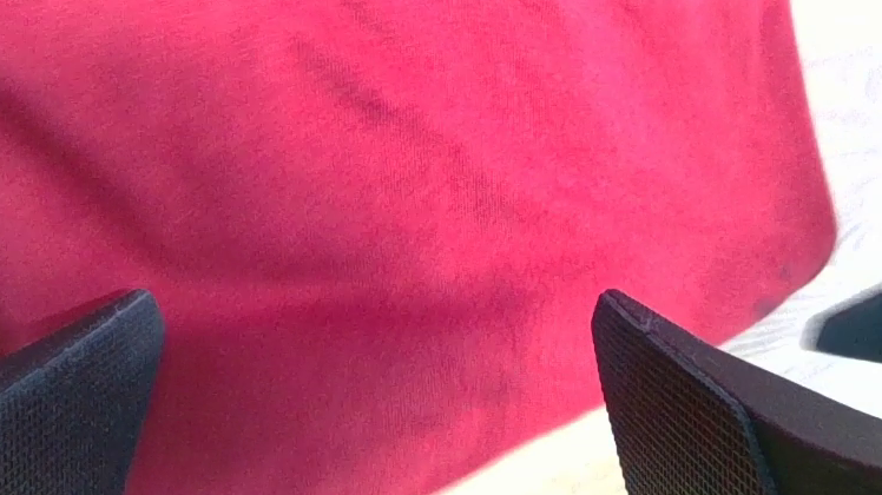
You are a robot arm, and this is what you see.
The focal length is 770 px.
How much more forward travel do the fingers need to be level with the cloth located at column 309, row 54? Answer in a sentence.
The forward distance from the fingertips along the approach axis to the cloth located at column 309, row 54 is 2.5 inches.
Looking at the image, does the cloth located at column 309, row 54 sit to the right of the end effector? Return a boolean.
false
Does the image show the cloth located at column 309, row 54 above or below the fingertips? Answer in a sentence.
The cloth located at column 309, row 54 appears above the fingertips in the image.
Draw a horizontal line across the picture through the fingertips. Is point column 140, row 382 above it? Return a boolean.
False.
